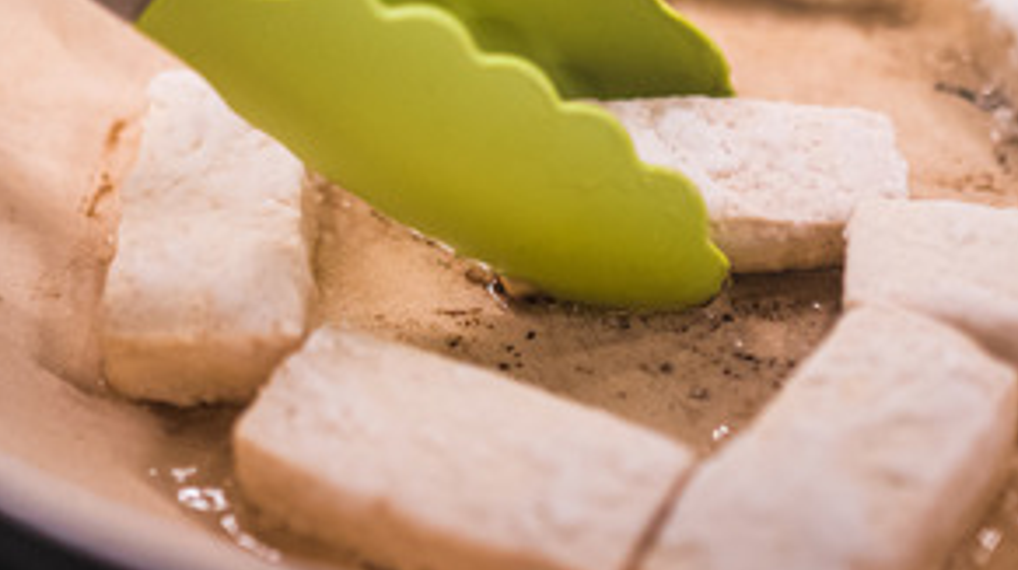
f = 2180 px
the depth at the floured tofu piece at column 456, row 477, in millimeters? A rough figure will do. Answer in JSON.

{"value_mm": 258}

